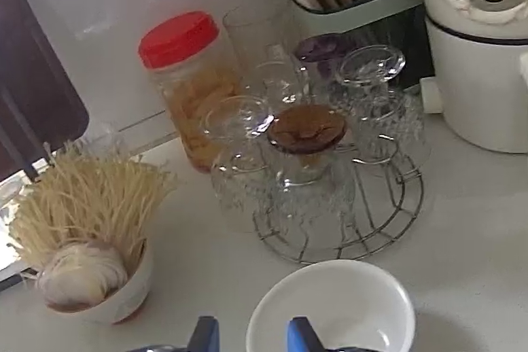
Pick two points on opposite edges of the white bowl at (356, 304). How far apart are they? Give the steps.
Physical span ≈ 12.2 cm
Opposite edges: (246, 351), (408, 296)
Apparent span = √((408 - 246)² + (351 - 296)²) = 171 px
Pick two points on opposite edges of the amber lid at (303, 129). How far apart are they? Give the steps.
Physical span ≈ 5.9 cm
Opposite edges: (268, 129), (345, 129)
Apparent span = 345 - 268 = 77 px
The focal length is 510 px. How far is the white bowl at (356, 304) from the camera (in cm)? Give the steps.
Depth = focal length · physical span / apparent span = 510 · 12.2 / 171 = 36.4 cm
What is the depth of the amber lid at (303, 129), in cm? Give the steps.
Depth = focal length · physical span / apparent span = 510 · 5.9 / 77 = 39.1 cm
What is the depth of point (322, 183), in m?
0.39
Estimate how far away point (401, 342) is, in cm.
33.7
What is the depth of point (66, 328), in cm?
49.5
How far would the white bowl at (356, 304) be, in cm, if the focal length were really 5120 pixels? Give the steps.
Depth = focal length · physical span / apparent span = 5120 · 12.2 / 171 = 365.3 cm
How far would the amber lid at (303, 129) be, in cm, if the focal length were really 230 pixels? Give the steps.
Depth = focal length · physical span / apparent span = 230 · 5.9 / 77 = 17.6 cm
